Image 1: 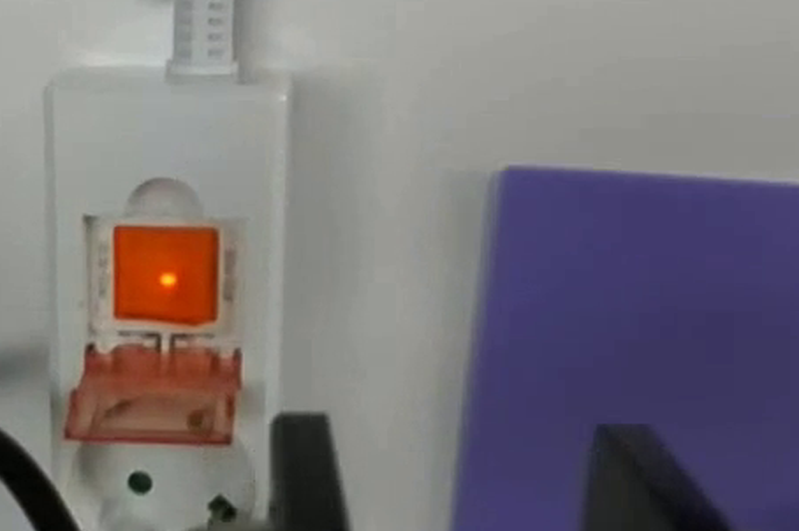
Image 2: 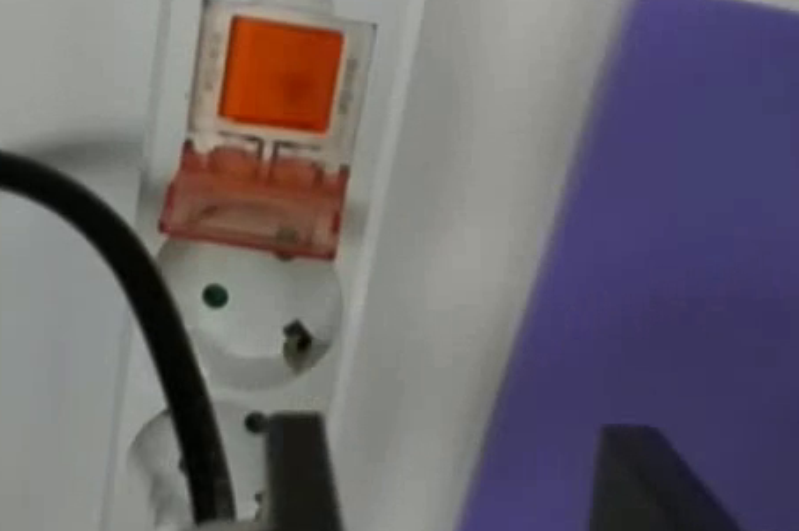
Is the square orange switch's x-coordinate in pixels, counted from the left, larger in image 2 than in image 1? yes
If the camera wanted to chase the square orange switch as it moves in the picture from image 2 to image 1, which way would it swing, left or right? left
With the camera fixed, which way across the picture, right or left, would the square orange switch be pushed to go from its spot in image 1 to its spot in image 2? right
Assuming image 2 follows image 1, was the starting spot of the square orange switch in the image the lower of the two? yes
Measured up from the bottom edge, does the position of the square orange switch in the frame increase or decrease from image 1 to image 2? increase
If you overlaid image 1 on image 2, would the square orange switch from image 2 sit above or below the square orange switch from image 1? above
